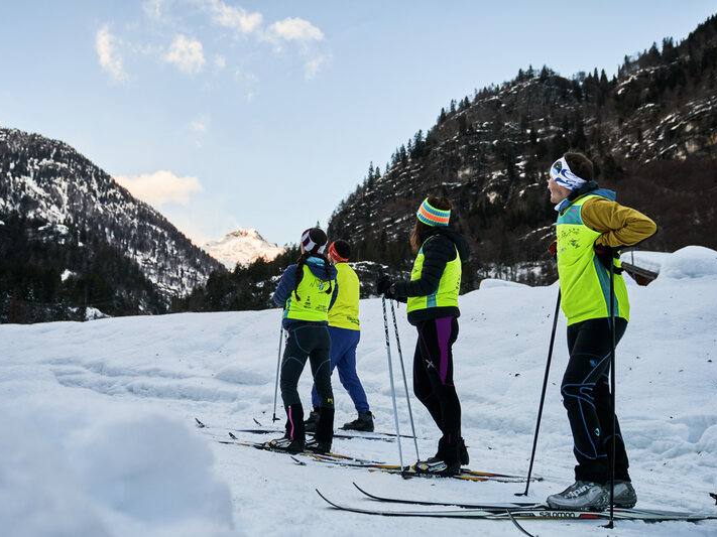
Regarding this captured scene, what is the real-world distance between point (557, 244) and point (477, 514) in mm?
1908

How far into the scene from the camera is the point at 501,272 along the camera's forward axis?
7330cm

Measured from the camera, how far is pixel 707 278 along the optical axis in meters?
10.7

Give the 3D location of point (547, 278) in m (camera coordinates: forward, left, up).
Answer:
(62.51, -25.11, -1.36)

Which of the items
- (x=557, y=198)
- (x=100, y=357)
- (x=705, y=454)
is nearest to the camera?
(x=557, y=198)

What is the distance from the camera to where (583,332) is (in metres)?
2.94

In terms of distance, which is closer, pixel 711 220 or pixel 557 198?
pixel 557 198

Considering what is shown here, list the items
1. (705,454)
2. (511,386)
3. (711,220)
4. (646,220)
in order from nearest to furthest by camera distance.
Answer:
(646,220) → (705,454) → (511,386) → (711,220)

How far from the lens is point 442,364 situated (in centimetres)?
367

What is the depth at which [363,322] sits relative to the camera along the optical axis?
38.0 ft

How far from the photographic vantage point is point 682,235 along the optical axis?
201 ft

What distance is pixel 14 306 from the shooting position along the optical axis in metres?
50.4

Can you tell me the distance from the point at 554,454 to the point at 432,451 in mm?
1335

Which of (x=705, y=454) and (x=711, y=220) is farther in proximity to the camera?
(x=711, y=220)

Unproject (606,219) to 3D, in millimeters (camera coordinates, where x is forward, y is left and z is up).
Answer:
(2831, -1492, 297)

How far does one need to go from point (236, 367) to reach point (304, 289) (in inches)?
212

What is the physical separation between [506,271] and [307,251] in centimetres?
7186

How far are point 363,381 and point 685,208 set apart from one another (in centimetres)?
7847

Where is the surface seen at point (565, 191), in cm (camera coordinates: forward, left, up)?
(322, -142, 52)

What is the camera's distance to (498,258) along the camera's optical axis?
74800 mm

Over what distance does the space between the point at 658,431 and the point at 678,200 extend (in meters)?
82.8

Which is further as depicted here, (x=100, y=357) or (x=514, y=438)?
(x=100, y=357)

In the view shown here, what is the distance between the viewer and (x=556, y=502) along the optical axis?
8.55 feet
